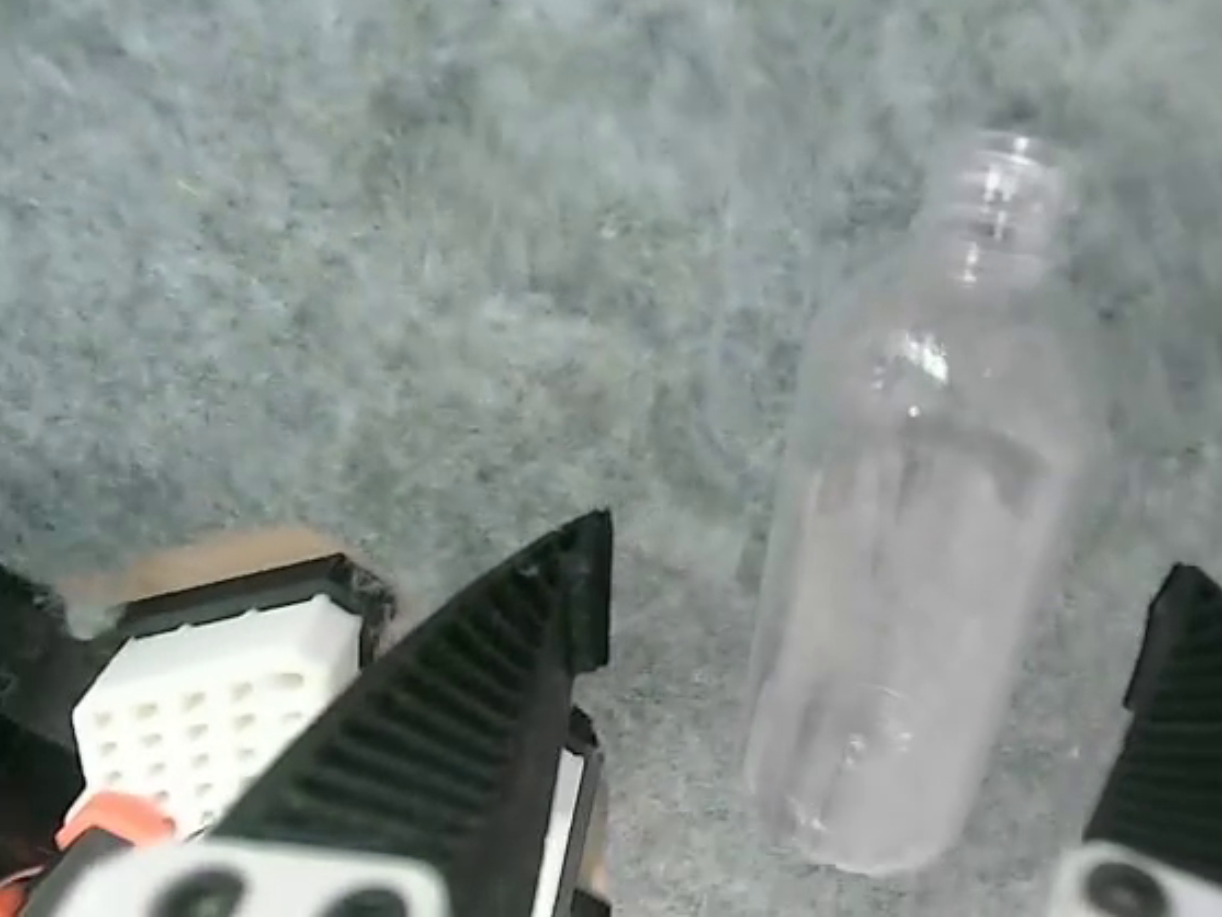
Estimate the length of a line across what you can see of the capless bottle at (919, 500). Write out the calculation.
Physical size ≈ 5.1 cm
Edges: (779, 474), (1072, 530)
Size in pixels = sqrt((1072 - 779)^2 + (530 - 474)^2) = 298 px
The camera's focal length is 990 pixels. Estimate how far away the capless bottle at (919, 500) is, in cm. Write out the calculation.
Distance = focal length * physical size / size in pixels = 990 * 5.1 / 298 = 16.9 cm
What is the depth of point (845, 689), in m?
0.18
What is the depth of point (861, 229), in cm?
14.9
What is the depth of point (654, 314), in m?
0.16
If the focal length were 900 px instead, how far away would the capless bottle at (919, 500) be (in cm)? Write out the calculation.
Distance = focal length * physical size / size in pixels = 900 * 5.1 / 298 = 15.4 cm
